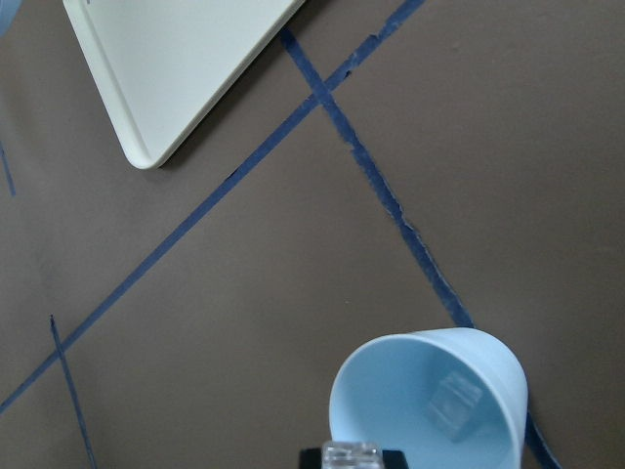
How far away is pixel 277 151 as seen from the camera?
31.9 cm

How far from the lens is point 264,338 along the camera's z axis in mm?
324

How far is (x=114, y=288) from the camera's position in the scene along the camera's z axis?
1.391 feet

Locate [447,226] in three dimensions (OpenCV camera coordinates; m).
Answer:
(0.075, -0.004, 0.252)

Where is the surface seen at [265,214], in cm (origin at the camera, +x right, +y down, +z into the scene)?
(-3.5, -1.3, 32.5)

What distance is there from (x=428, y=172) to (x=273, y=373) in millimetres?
174

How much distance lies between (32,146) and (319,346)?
1.414 ft

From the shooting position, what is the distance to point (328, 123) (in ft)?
0.971

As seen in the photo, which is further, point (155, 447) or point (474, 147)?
point (155, 447)

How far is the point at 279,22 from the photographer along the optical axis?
1.016 feet

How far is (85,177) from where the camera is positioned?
45.5 centimetres

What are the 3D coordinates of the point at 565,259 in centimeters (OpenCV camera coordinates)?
(12.3, 1.3, 22.0)

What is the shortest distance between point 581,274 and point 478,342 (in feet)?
0.207

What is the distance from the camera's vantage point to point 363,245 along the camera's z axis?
281 mm

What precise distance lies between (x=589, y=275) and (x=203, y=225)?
0.264 meters

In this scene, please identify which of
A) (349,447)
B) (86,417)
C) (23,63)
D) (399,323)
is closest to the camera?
(349,447)

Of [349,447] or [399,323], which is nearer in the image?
[349,447]

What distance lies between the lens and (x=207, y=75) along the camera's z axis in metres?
0.355

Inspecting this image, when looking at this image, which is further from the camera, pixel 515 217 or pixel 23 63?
pixel 23 63

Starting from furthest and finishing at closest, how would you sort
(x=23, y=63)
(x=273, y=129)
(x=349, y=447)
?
1. (x=23, y=63)
2. (x=273, y=129)
3. (x=349, y=447)

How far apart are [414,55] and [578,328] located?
17.2 centimetres

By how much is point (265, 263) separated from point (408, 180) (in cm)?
12.0

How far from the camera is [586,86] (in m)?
0.216
